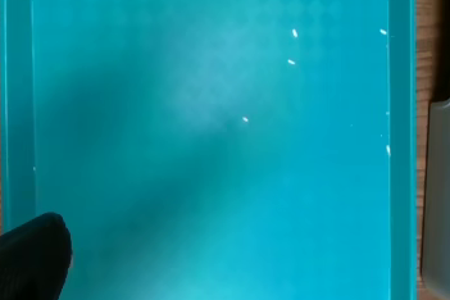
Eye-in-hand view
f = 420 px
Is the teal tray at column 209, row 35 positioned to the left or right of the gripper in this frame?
Hmm, left.
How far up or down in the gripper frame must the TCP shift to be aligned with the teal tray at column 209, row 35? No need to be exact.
You'd move 0.03 metres down.
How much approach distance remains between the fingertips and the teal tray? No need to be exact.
It's 0.23 metres.
